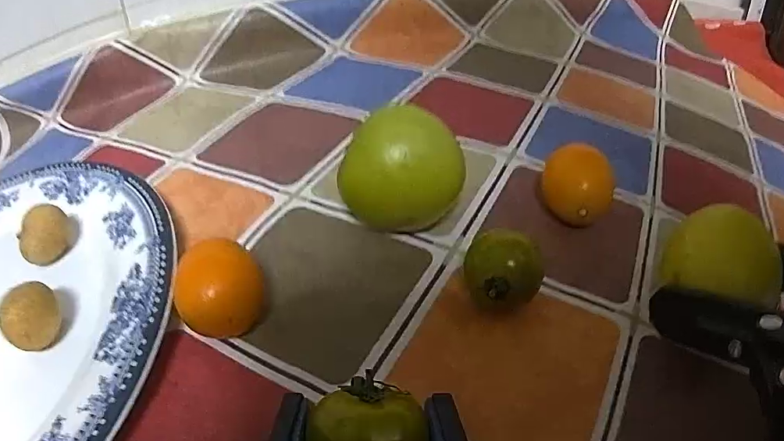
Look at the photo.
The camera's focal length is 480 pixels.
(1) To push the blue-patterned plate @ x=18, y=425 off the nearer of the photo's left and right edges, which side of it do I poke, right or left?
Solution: Right
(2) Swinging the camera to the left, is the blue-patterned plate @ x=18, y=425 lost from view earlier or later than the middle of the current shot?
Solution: Later
